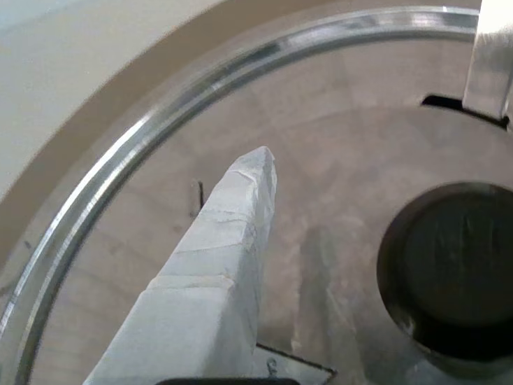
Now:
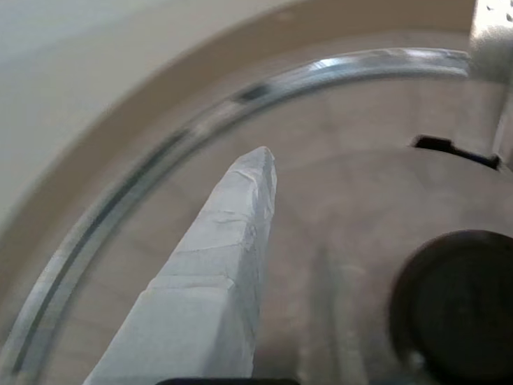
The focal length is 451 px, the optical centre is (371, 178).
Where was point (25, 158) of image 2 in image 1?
[50, 108]
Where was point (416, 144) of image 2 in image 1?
[425, 101]
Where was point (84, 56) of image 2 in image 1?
[110, 13]
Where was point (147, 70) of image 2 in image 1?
[168, 27]
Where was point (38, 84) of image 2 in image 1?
[66, 39]
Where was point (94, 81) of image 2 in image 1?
[118, 37]
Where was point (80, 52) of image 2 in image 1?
[106, 9]
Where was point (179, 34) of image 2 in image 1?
out of view
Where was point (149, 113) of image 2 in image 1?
[167, 66]
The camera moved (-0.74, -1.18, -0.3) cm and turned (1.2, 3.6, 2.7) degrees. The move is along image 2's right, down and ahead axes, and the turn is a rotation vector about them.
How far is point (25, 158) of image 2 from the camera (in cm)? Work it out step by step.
In image 1: (50, 108)
Lens distortion: too large to triangulate
Depth ≈ 20.1 cm
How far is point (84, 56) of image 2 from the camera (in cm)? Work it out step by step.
In image 1: (110, 13)
Lens distortion: small
With the camera's turn undone = (110, 13) rotated by (-1.2, -3.6, -2.7) degrees = (65, 31)
Parallax in y = 31 - 56 = -25 px
Pixels from centre = 31 - 178 = -147 px
Depth = (focal length * move down - pixels from centre * move ahead) / parallax = (451 * (-1.18) - (-147) * (-0.3)) / (-25) = (-532.18 - 44.1) / (-25) = -576.28 / (-25) = 23.1 cm
